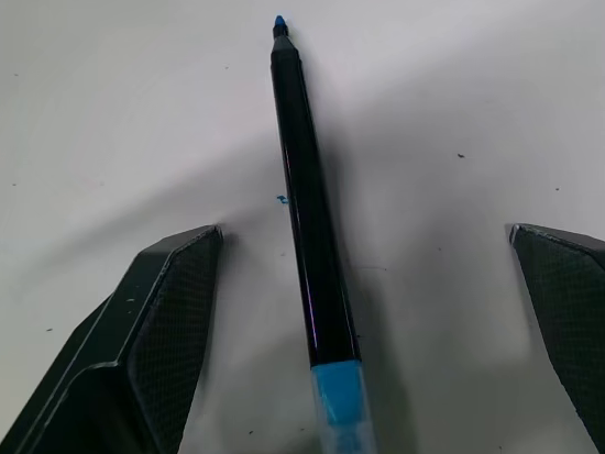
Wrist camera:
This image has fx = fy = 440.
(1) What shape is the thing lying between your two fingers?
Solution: Long, thin and straight
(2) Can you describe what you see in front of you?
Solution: A black marker with a blue tip and a blue section at its other end lies on a white surface. My two dark gripper fingers are on either side of it. A few small specks and a little blue mark are scattered on the surface.
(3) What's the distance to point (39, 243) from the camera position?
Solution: 11.5 cm
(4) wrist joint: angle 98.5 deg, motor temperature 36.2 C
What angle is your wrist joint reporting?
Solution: My wrist joint is reporting an angle of 98.5 degrees.
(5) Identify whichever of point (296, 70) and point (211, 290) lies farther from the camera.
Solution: Point (296, 70)
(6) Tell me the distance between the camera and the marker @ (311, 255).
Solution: 10.3 cm
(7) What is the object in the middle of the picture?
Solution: It is a marker.
